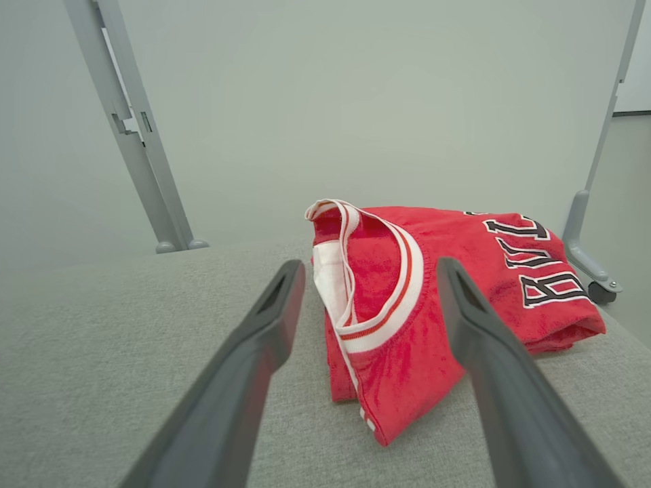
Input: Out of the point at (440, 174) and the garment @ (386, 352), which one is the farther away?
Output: The point at (440, 174).
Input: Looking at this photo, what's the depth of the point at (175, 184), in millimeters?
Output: Around 687 millimeters.
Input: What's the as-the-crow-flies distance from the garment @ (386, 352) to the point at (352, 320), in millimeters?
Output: Around 29 millimeters.
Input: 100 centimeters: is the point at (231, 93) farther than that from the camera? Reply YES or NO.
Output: NO.
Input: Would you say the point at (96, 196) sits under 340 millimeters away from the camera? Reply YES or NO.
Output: NO.
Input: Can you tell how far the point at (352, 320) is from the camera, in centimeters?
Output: Around 21.5 centimeters.
